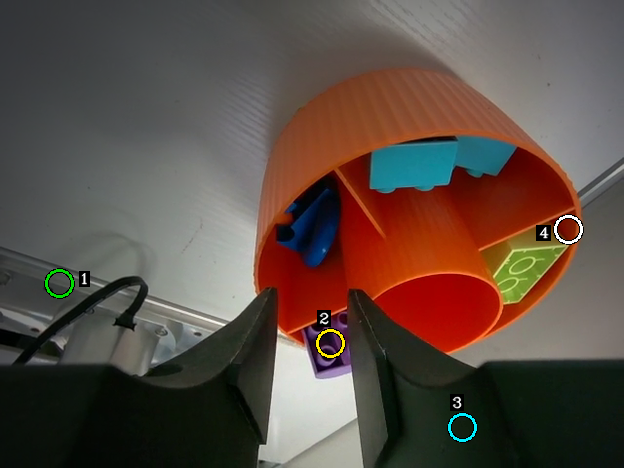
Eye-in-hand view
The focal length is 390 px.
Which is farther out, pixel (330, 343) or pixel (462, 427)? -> pixel (330, 343)
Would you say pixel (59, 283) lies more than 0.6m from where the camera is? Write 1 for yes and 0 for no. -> 0
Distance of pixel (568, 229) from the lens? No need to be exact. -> 0.17m
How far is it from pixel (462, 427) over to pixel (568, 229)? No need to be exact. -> 0.17m
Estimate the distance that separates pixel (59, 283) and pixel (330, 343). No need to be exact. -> 0.22m
